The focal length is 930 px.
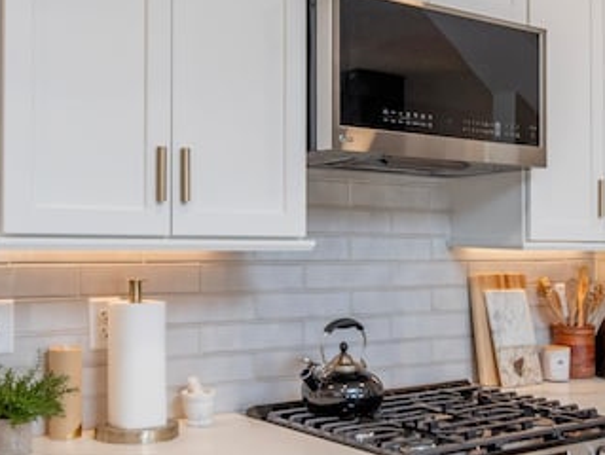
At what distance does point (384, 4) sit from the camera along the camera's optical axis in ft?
7.16

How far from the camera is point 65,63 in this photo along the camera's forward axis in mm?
1813

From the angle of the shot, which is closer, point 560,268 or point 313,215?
point 313,215

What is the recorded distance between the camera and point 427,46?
226 cm

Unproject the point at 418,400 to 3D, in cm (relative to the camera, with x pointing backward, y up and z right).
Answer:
(-253, -48, 32)

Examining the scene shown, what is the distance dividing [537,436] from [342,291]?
2.38 ft

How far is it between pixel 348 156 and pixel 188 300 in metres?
0.55

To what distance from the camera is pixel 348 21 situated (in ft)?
6.99

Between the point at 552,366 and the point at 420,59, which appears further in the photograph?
the point at 552,366

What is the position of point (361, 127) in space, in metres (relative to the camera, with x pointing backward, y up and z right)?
(-2.14, 0.23, 0.14)

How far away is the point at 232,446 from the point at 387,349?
0.81m

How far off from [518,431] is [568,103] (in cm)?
103

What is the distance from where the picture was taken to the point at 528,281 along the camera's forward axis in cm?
308

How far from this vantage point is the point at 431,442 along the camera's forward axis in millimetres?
2011

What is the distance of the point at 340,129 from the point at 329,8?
274 mm

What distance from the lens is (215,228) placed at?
2.00 metres

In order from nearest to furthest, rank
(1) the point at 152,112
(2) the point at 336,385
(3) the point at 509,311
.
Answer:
(1) the point at 152,112 → (2) the point at 336,385 → (3) the point at 509,311

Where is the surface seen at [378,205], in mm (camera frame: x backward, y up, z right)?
(-2704, 63, 222)

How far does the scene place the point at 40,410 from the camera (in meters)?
1.89

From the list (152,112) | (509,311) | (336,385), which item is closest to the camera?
(152,112)

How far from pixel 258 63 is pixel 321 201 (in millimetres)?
612

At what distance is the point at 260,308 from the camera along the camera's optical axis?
8.09 ft
